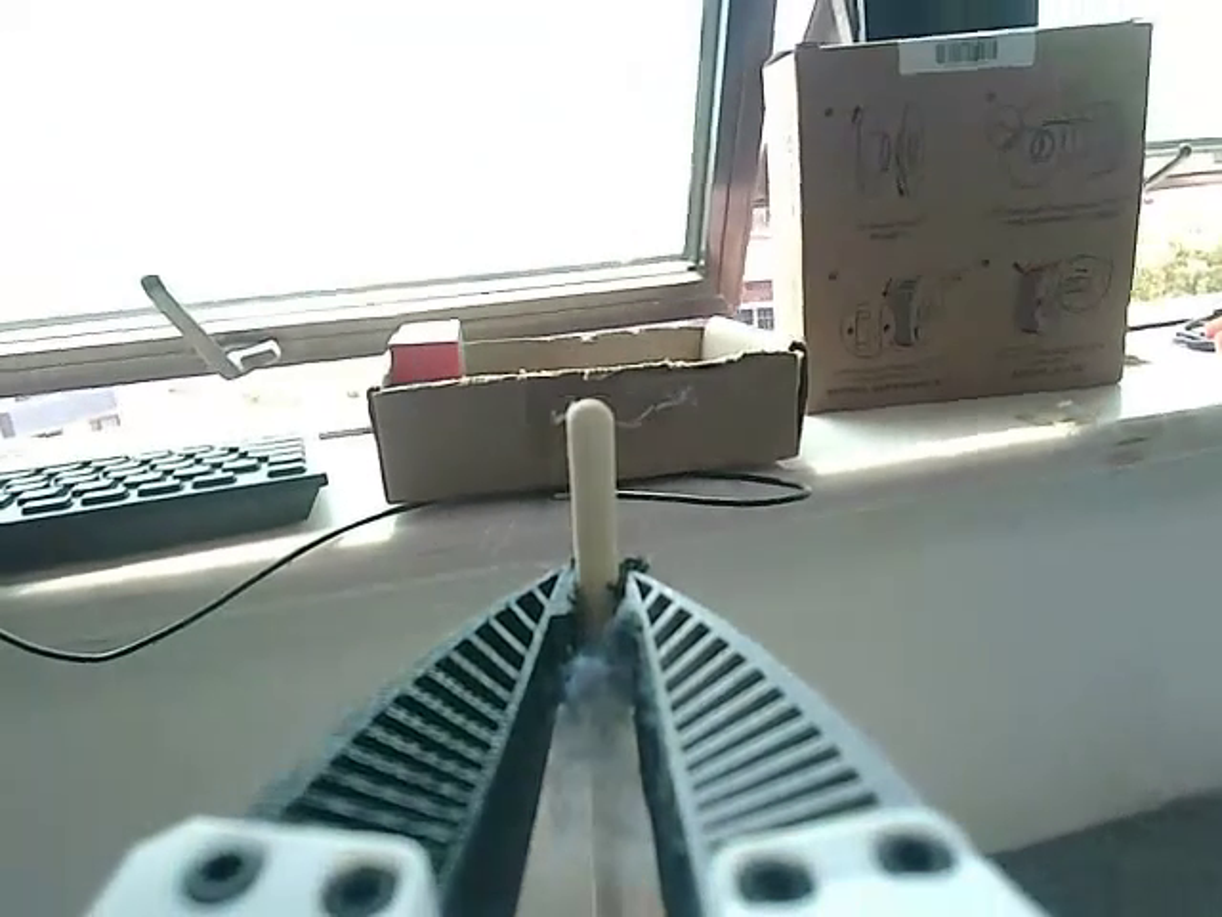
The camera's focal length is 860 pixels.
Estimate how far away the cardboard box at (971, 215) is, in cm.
45.5
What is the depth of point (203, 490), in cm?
33.3
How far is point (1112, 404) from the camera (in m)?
0.476
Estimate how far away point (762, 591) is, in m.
0.420
